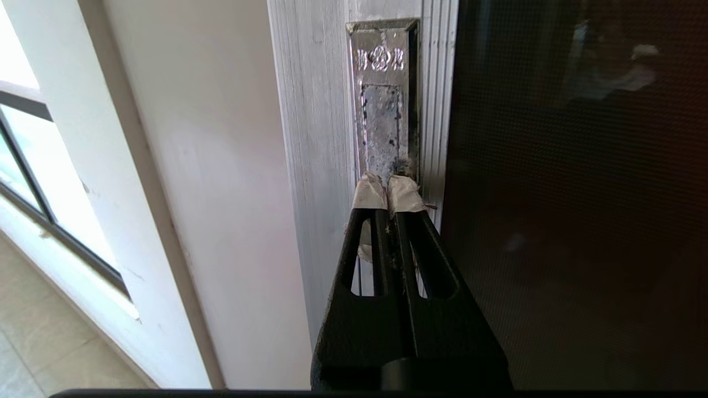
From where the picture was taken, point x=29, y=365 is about 166.1 centimetres away.
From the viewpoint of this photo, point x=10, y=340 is 178.2 centimetres away.
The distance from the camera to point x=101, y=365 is 162.5 centimetres.
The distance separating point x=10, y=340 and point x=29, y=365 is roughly 25.0 centimetres.
